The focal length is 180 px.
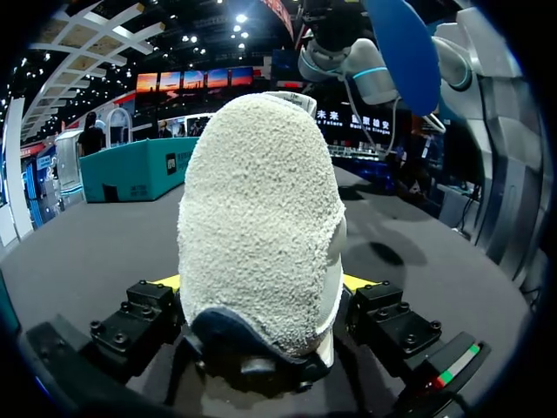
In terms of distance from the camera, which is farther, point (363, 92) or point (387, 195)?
point (387, 195)

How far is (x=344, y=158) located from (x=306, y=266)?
8.628 feet

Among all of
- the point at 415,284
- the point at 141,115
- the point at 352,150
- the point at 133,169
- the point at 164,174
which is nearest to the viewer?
the point at 415,284

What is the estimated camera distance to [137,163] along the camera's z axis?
1.064 feet

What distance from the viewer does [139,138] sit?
12.625ft

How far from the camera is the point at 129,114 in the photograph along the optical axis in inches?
139.23

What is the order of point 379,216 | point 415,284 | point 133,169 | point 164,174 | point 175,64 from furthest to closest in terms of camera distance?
point 175,64 → point 164,174 → point 133,169 → point 379,216 → point 415,284

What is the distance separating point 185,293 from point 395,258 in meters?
0.214

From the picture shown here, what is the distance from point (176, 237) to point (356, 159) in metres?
2.648

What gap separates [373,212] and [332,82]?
355mm

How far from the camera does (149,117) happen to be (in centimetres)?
373.2

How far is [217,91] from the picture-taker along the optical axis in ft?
12.649

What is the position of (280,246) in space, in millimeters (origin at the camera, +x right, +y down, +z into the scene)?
(2, 11, 53)

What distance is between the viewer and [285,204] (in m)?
0.055

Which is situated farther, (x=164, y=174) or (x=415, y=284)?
(x=164, y=174)

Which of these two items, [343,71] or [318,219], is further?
[343,71]

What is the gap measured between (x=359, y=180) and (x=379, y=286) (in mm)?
571

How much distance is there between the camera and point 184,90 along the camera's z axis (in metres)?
3.671

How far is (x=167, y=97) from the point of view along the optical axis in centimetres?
363.9

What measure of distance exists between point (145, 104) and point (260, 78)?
3.229 metres

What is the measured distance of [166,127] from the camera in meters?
3.918

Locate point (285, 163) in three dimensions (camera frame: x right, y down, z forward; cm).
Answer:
(0.4, -1.4, 5.6)

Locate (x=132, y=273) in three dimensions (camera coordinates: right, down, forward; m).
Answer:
(-0.147, 0.068, 0.143)
